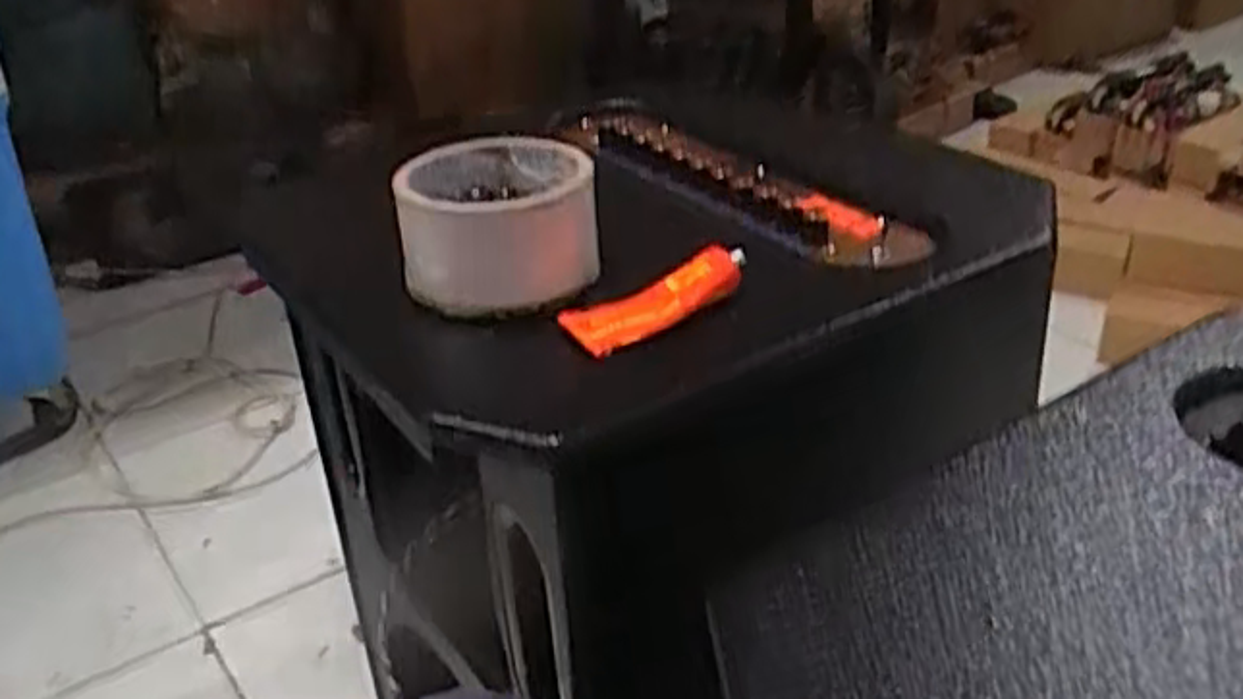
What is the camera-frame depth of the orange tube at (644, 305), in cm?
50.7
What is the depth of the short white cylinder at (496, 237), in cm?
54.0
